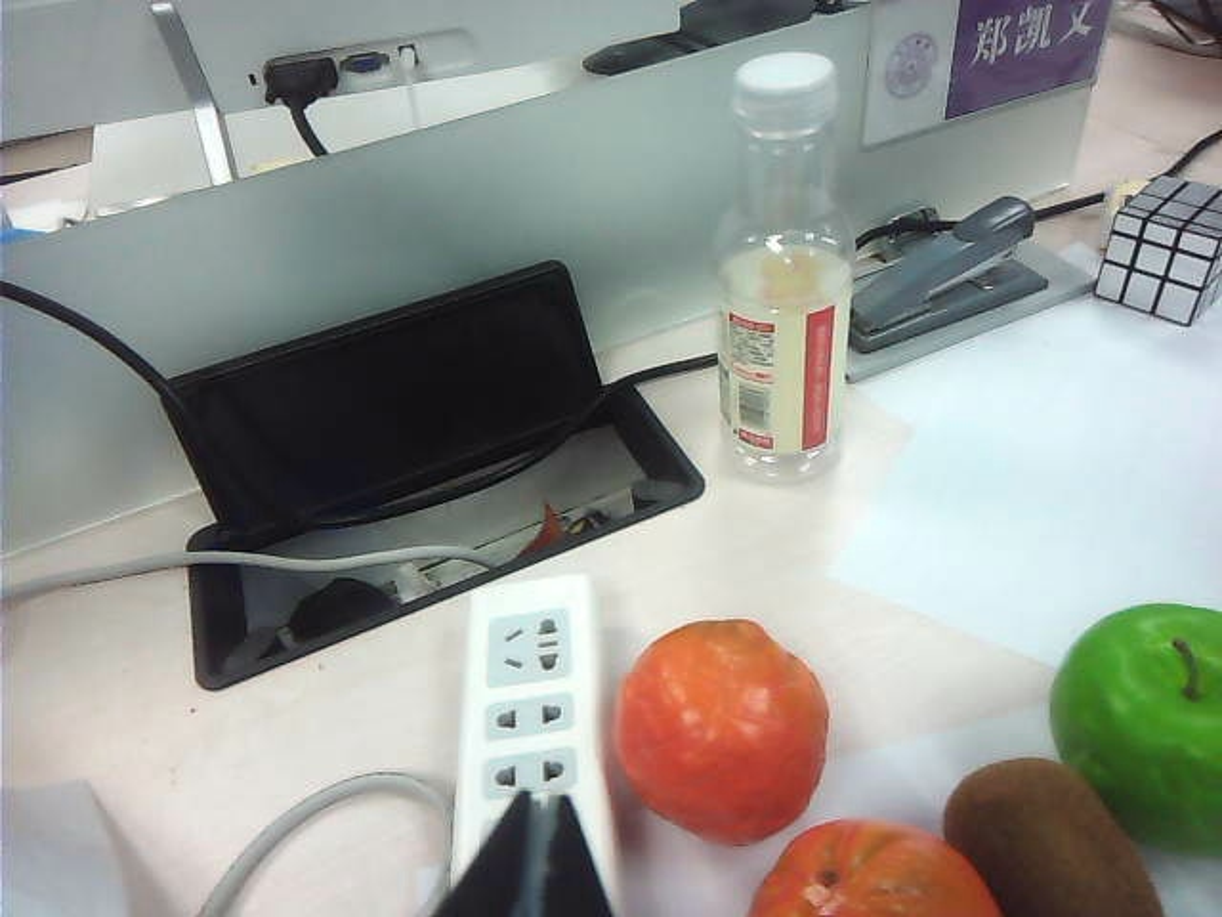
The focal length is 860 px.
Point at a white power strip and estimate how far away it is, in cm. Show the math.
Position in the image: (531, 736)
Endpoints: (461, 741), (600, 741)
Size in the image = 600 - 461 = 139 px
True size: about 5.3 cm
Depth = focal length * true size / size in the image = 860 * 5.3 / 139 = 32.8 cm
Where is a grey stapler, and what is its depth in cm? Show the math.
Position in the image: (957, 276)
Endpoints: (926, 239), (957, 319)
Size in the image = sqrt((957 - 926)^2 + (319 - 239)^2) = 86 px
True size: about 5.2 cm
Depth = focal length * true size / size in the image = 860 * 5.2 / 86 = 52.0 cm
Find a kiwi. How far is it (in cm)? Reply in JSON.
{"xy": [1041, 839], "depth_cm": 25.7}
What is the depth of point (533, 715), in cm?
33.2
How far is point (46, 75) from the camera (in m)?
0.53
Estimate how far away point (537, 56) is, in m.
0.56
